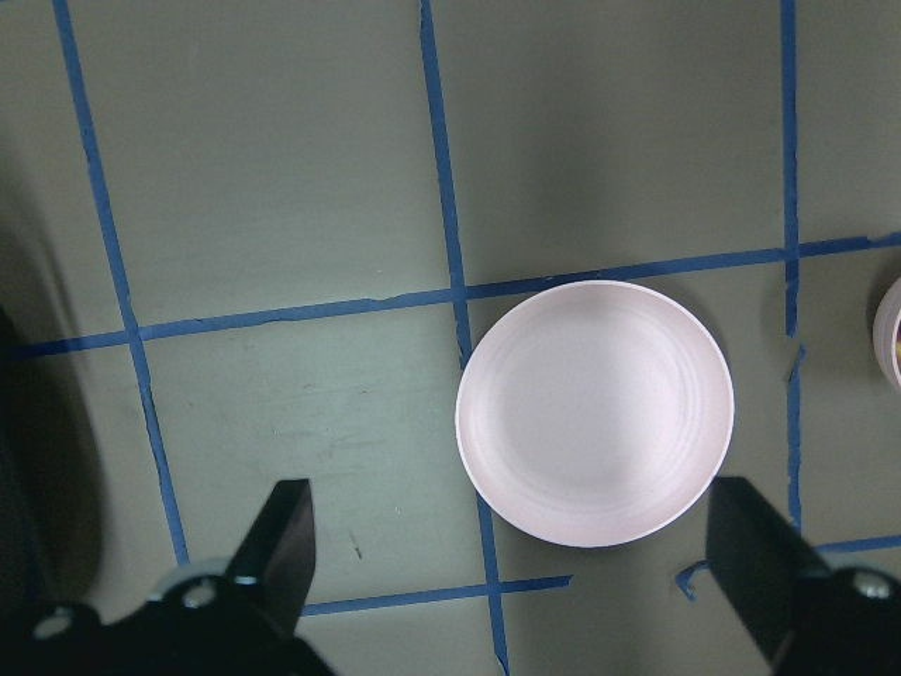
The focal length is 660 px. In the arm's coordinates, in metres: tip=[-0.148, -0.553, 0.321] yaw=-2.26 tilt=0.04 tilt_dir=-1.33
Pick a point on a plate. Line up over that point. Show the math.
Plate: at (594, 413)
Where the gripper would land: (478, 311)
Offset right in the picture ≈ 0.085 m
Offset up in the picture ≈ -0.079 m
Picture right, in the arm's axes = (cos(yaw), sin(yaw)) = (cos(-2.26), sin(-2.26)) = (-0.636, -0.772)
Picture up, in the arm's axes = (-sin(yaw), cos(yaw)) = (0.772, -0.636)
Move = offset right × picture right + offset up × picture up = 0.085 × (-0.636, -0.772) + (-0.079) × (0.772, -0.636) = (-0.115, -0.015) m
New position = tip + move = (-0.148, -0.553) + (-0.115, -0.015) = (-0.263, -0.568) m
Distance to move = √((-0.115)² + (-0.015)²) = 0.116 m
Lined up to begin with (within 0.02 m)? 0.116 ≥ 0.02, so no
